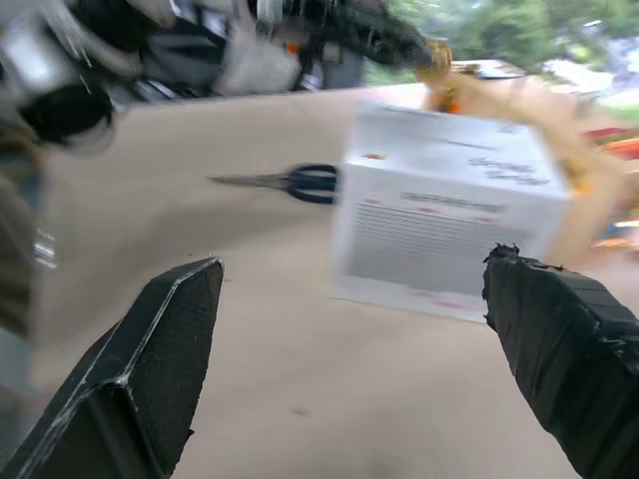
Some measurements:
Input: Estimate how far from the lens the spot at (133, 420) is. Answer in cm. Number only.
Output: 6.0
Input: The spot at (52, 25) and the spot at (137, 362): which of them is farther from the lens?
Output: spot at (52, 25)
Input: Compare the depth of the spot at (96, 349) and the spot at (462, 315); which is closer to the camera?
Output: spot at (96, 349)
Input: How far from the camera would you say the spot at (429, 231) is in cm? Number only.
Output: 30.7
